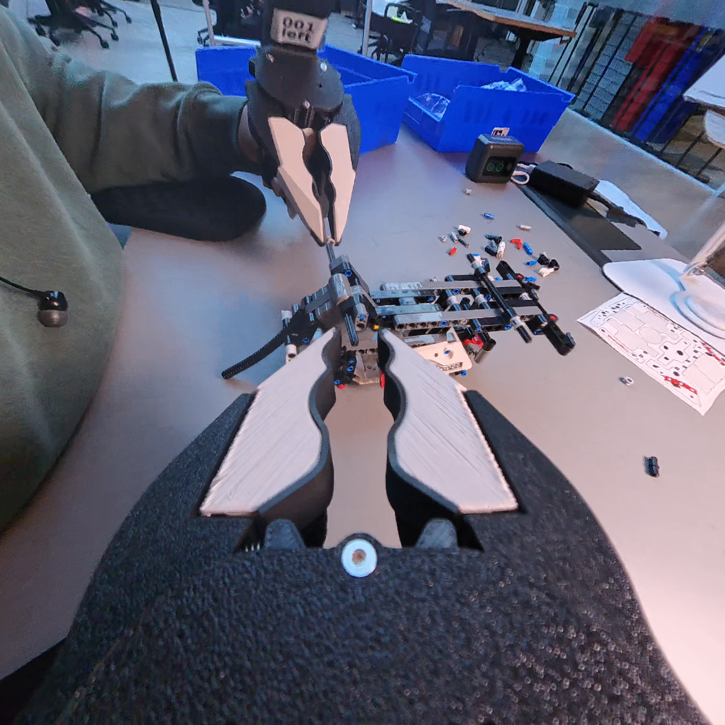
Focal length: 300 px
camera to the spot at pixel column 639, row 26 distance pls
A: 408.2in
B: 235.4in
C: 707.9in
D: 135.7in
D
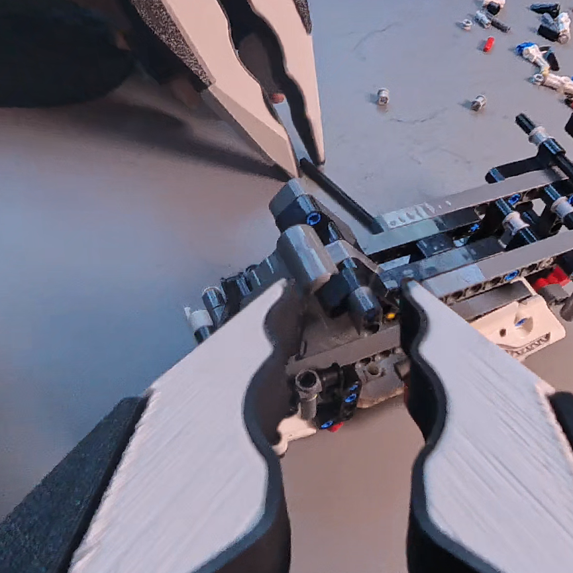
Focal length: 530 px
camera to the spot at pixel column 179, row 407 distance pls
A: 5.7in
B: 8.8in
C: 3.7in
C
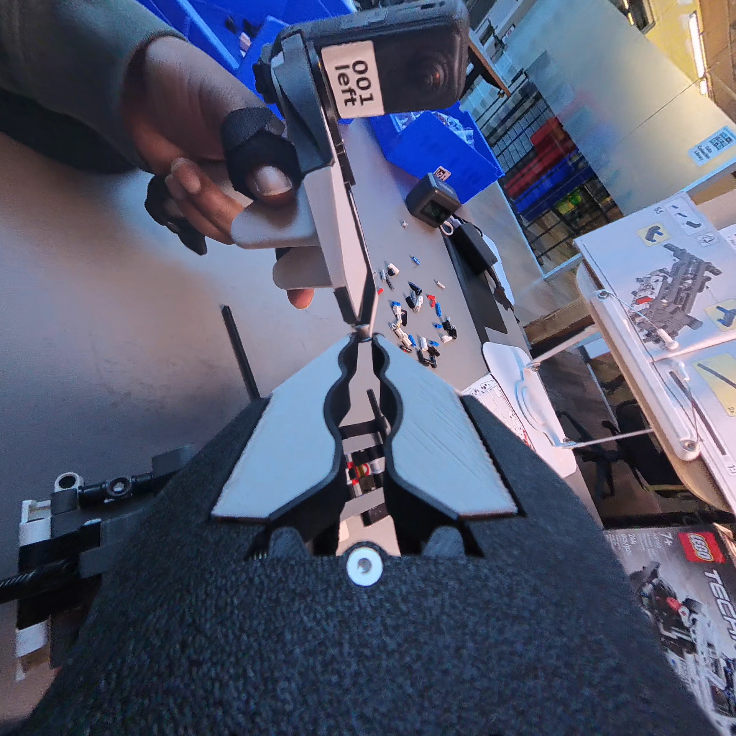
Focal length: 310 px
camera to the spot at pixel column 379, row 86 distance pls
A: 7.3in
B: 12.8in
A
